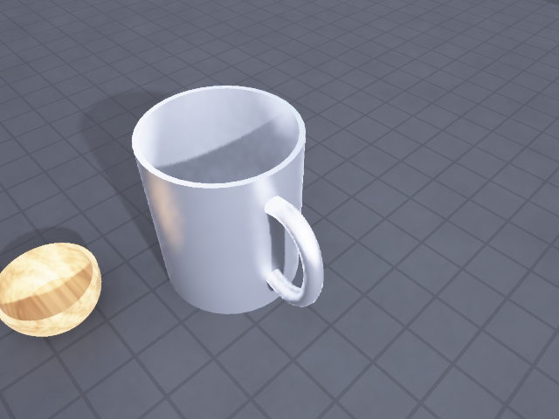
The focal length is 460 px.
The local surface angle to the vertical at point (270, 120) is 0 deg.
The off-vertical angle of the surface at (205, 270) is 0 deg.
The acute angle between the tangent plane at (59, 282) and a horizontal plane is 2 deg.
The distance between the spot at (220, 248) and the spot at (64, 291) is 0.118 metres.
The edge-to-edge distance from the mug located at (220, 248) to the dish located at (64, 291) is 0.037 metres.
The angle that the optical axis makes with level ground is 45 deg.
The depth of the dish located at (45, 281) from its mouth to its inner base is 0.022 metres.
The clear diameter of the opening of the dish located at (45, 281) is 0.051 metres.
